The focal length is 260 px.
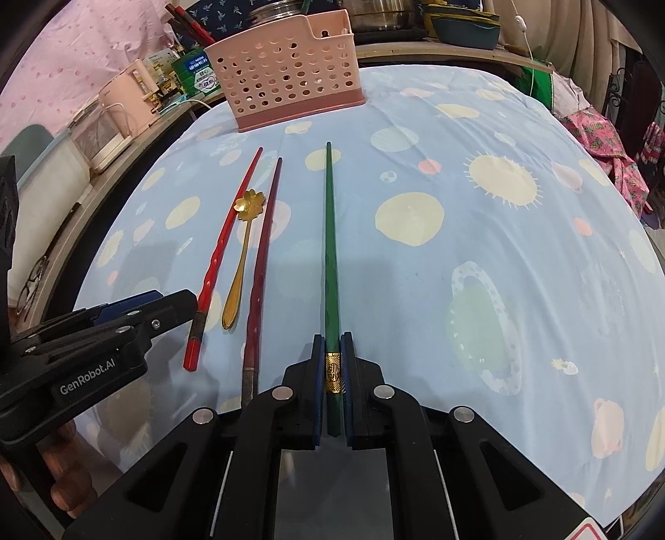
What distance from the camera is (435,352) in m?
0.114

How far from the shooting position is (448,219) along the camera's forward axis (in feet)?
0.497

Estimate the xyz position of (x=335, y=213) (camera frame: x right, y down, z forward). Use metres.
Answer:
(0.001, -0.046, 0.175)

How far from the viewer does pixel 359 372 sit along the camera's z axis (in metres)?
0.090

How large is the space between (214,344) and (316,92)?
0.311 meters

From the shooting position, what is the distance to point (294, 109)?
285mm

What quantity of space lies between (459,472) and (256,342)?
117mm

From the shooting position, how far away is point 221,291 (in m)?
0.162

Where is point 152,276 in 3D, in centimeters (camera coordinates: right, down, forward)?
(-16.4, -0.3, 19.1)

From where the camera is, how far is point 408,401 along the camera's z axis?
0.230ft

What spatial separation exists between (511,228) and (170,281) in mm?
257

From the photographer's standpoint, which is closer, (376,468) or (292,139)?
(376,468)

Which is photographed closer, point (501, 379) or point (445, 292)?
point (501, 379)

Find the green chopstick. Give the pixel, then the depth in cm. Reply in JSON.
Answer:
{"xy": [331, 249], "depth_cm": 15.7}

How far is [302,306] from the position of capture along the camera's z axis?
0.468 feet

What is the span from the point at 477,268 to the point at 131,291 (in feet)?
0.917

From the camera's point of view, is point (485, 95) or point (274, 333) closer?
point (274, 333)

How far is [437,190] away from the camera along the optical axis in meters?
0.167
